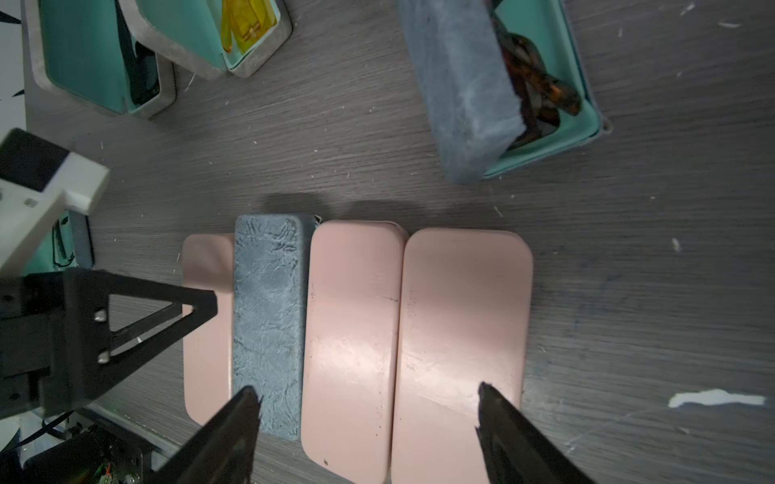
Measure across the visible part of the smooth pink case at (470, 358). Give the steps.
True size ≈ 6.7 cm
Endpoints: (398, 354), (524, 362)
Size in pixels = √((524 − 398)² + (362 − 354)²) = 126 px
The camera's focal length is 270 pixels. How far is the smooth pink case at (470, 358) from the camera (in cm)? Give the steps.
Depth = focal length × true size / size in pixels = 270 × 6.7 / 126 = 14.4 cm
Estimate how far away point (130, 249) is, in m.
0.352
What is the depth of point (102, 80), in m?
0.282
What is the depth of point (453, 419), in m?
0.151
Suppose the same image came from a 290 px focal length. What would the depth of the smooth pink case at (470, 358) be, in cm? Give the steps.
Depth = focal length × true size / size in pixels = 290 × 6.7 / 126 = 15.4 cm
